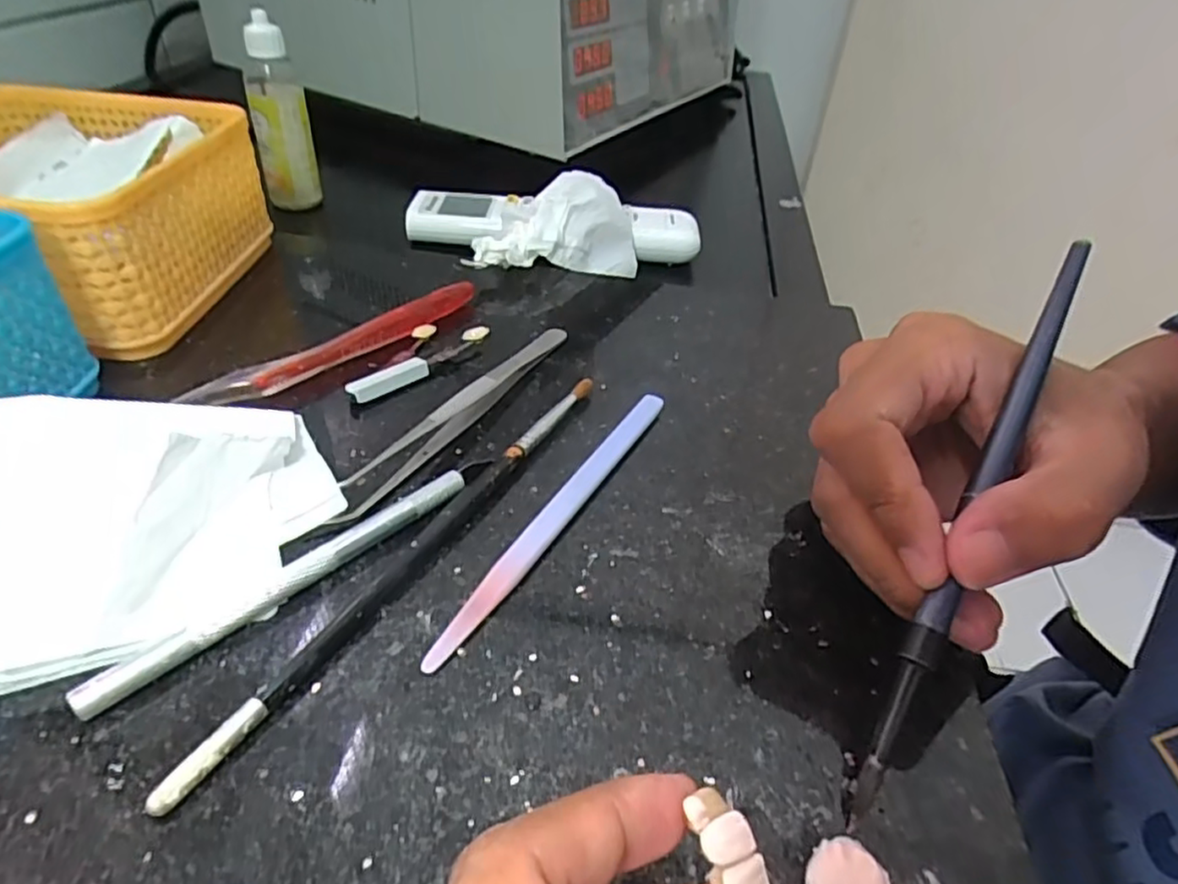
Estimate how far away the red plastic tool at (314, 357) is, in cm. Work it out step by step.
Edges: (176, 403), (472, 285)
Real size across the view ≈ 13.2 cm
Apparent size = √((472 - 176)² + (403 - 285)²) = 319 px
Focal length ≈ 680 px
Depth = focal length · real size / apparent size = 680 · 13.2 / 319 = 28.1 cm
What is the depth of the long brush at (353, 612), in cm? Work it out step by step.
Edges: (148, 817), (592, 387)
Real size across the view ≈ 19.2 cm
Apparent size = √((592 - 148)² + (817 - 387)²) = 618 px
Depth = focal length · real size / apparent size = 680 · 19.2 / 618 = 21.1 cm
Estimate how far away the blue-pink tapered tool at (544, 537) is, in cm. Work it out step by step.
Edges: (659, 396), (423, 672)
Real size across the view ≈ 12.1 cm
Apparent size = √((659 - 423)² + (672 - 396)²) = 363 px
Depth = focal length · real size / apparent size = 680 · 12.1 / 363 = 22.7 cm
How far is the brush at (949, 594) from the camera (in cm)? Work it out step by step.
Edges: (1089, 240), (848, 828)
Real size across the view ≈ 16.6 cm
Apparent size = √((1089 - 848)² + (828 - 240)²) = 635 px
Depth = focal length · real size / apparent size = 680 · 16.6 / 635 = 17.8 cm
